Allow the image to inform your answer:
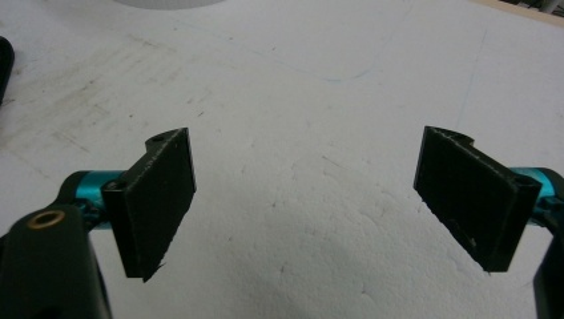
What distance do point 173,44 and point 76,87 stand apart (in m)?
0.077

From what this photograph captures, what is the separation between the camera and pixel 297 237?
14.1cm

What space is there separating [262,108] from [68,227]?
0.145 metres

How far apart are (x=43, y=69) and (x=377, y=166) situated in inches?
9.55

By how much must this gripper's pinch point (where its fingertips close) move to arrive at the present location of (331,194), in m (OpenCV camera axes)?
(0.018, 0.013, 0.044)

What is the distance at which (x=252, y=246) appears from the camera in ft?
0.452

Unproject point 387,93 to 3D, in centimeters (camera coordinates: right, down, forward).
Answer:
(7.6, -4.7, 20.7)

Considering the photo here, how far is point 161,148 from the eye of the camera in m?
0.087

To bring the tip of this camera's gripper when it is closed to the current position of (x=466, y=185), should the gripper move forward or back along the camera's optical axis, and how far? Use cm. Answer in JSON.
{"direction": "back", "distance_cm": 2.8}

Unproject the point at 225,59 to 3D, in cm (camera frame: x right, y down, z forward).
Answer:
(-4.3, -7.8, 22.4)

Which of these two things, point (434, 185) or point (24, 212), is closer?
point (434, 185)

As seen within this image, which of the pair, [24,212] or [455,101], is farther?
[455,101]

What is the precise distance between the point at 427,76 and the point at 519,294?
155mm

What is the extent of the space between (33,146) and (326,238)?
175 millimetres

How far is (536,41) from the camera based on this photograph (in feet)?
0.842

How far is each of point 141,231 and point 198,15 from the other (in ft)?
0.799

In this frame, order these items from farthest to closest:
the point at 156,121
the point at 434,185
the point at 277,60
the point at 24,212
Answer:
the point at 277,60 > the point at 156,121 > the point at 24,212 > the point at 434,185

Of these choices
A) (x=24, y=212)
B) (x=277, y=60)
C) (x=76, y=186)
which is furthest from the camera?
(x=277, y=60)

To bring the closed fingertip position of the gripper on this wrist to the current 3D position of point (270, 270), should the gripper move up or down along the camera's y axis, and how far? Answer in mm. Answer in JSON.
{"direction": "down", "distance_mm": 44}

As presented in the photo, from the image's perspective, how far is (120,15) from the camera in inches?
10.09

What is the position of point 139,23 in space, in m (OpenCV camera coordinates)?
(-0.124, -0.118, 0.250)

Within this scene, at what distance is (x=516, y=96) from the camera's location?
212 mm

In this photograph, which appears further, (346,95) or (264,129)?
(346,95)

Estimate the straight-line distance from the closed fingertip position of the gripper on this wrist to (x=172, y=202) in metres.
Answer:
0.049

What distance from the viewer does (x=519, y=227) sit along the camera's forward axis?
0.072 m

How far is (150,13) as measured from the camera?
0.259 metres

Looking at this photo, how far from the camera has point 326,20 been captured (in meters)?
0.263
